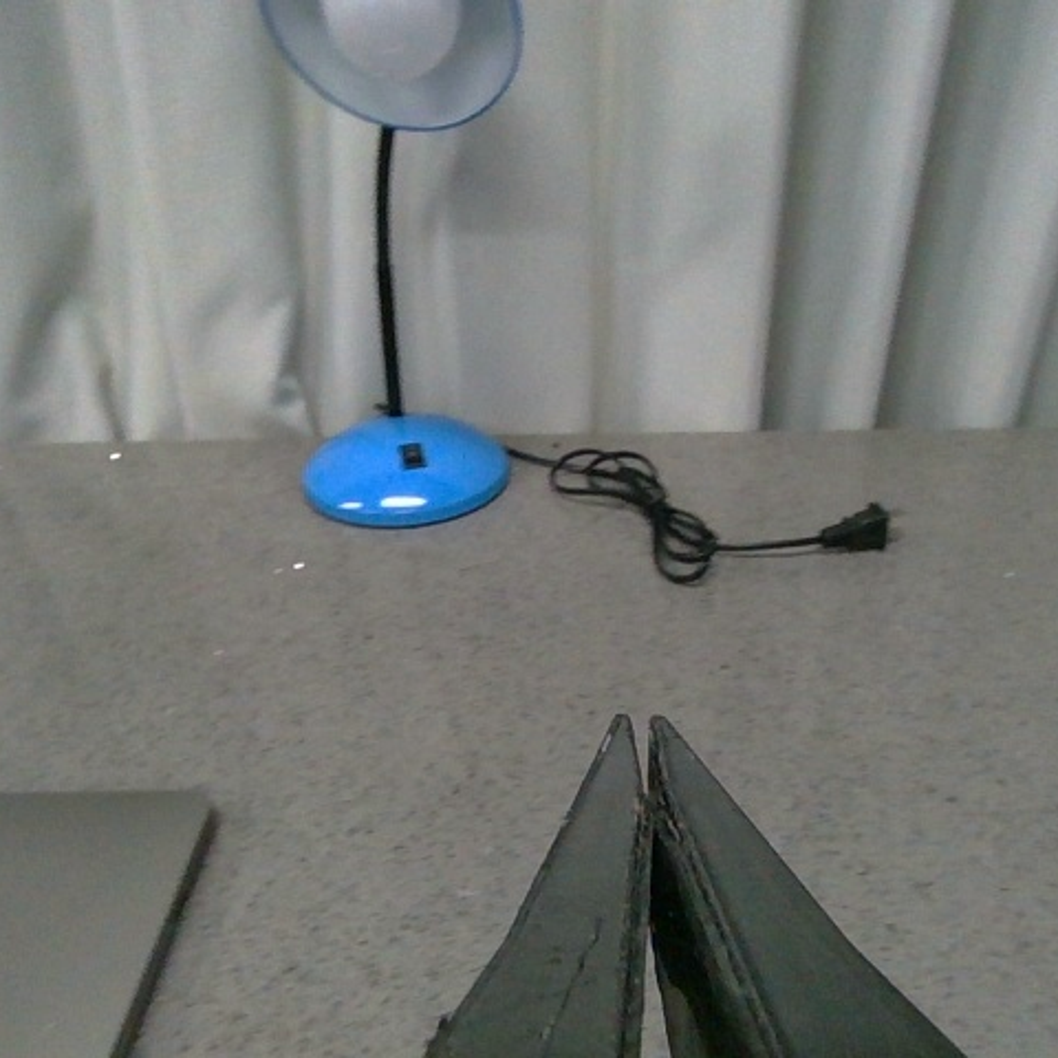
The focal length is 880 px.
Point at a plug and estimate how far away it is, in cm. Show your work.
Position in the image: (860, 530)
Opposite edges: (832, 526), (889, 526)
Span in pixels = 889 - 832 = 57 px
True span ≈ 3.4 cm
Depth = focal length * true span / span in pixels = 880 * 3.4 / 57 = 52.5 cm
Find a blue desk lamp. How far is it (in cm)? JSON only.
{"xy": [404, 65], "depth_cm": 39.5}
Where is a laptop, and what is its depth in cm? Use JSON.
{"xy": [7, 920], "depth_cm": 30.8}
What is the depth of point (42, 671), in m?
0.444
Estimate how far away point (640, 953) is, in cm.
7.0
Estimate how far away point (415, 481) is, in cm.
56.6
